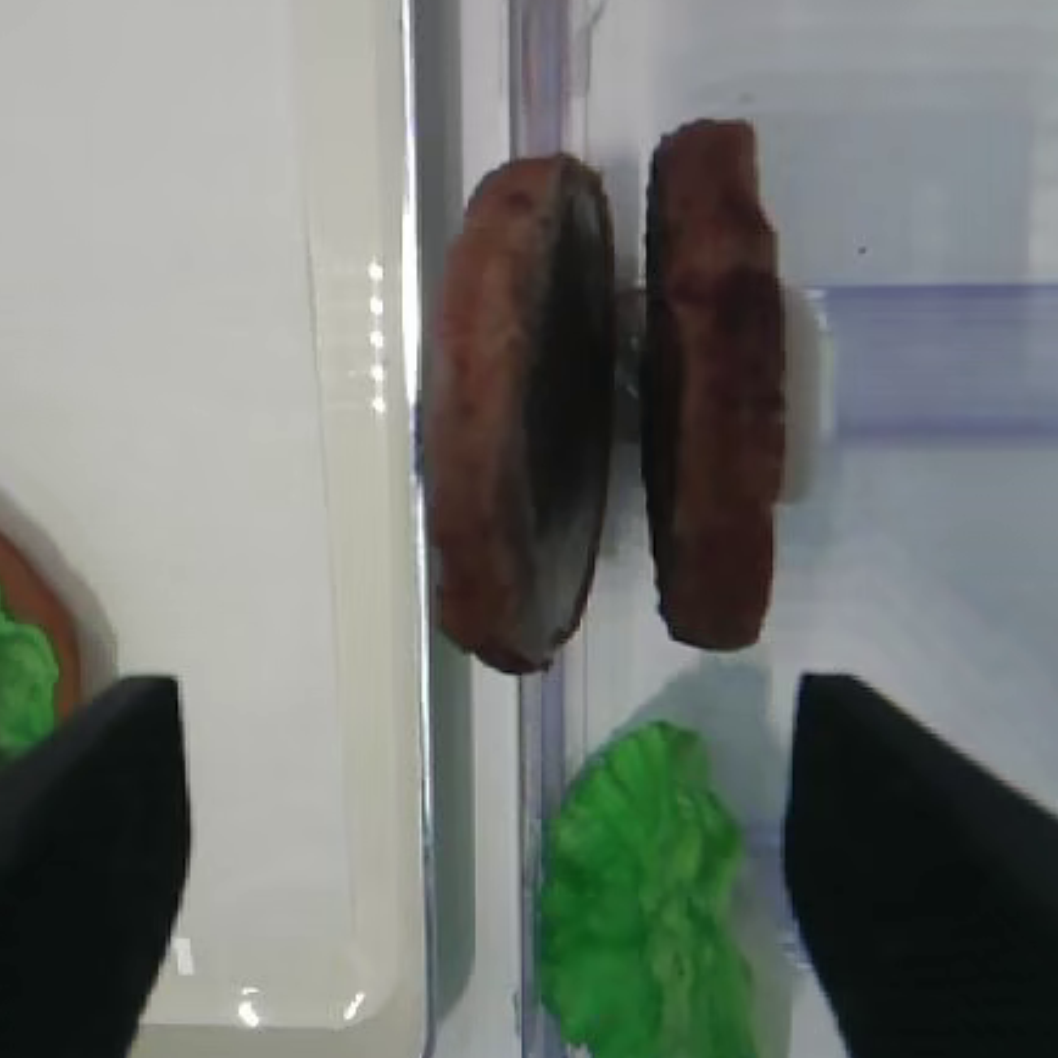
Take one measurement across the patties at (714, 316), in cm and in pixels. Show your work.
Actual size ≈ 8.6 cm
Endpoints: (714, 120), (714, 649)
Size in the image = 649 - 120 = 529 px
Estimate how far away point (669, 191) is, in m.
0.18
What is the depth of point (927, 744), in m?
0.10
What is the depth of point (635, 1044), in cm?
26.8
